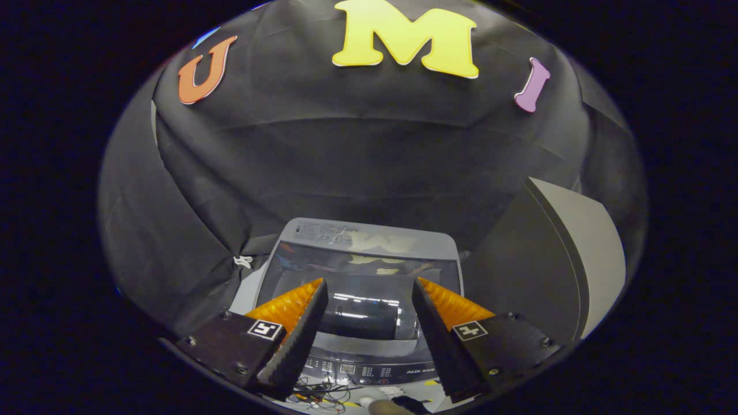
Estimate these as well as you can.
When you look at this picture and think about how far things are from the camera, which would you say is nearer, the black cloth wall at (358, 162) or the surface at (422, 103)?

The surface at (422, 103)

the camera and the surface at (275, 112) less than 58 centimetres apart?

Yes

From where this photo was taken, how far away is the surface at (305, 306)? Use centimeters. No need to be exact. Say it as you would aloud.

Ten centimetres

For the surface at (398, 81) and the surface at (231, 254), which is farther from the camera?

The surface at (231, 254)

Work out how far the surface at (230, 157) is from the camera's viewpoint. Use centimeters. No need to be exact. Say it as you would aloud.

Forty-eight centimetres

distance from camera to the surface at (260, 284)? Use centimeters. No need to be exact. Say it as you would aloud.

Twenty-three centimetres

